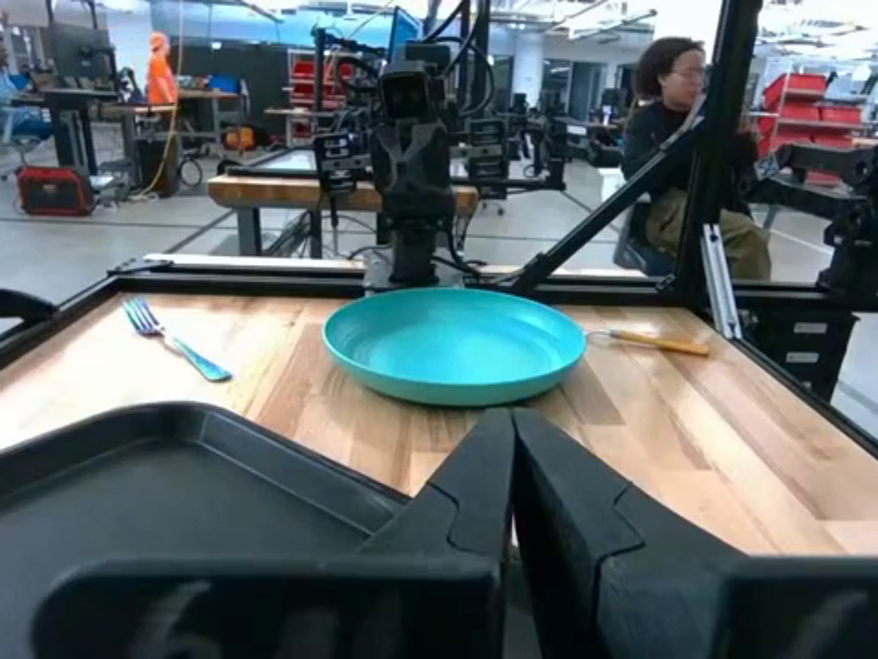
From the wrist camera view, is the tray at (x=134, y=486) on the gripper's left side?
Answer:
Yes.
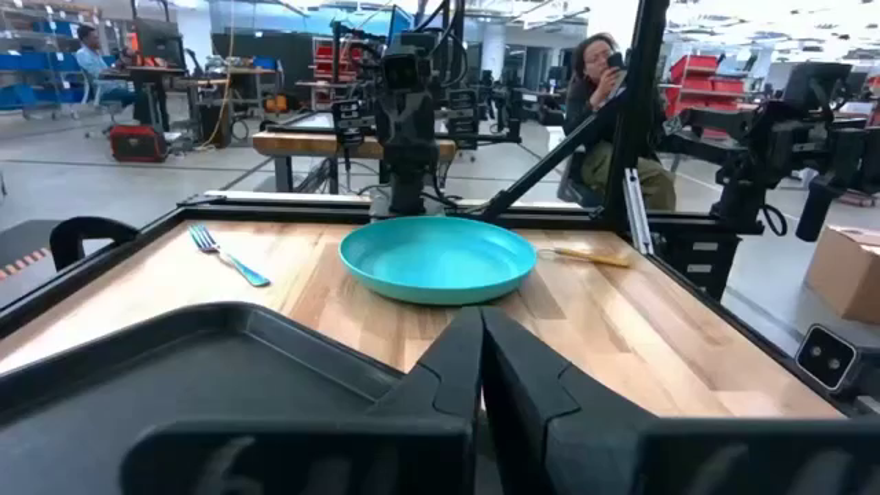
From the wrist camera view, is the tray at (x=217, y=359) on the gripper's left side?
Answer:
Yes.
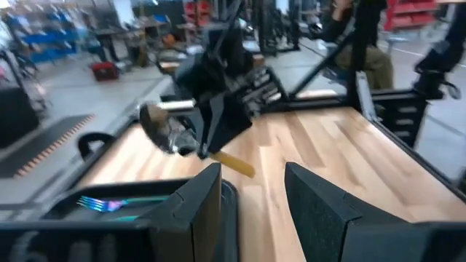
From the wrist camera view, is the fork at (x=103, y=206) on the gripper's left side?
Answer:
Yes.
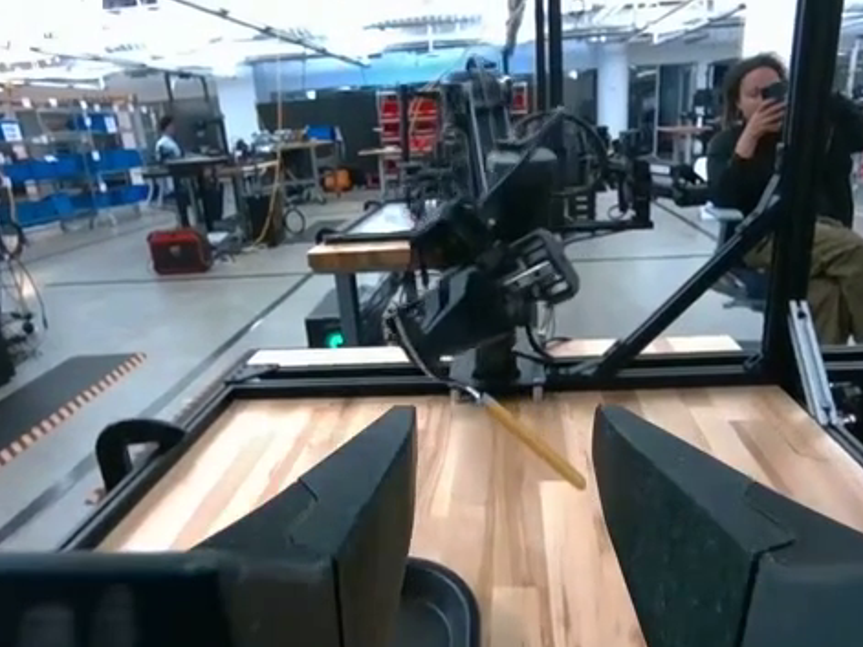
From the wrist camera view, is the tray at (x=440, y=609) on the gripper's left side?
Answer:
Yes.
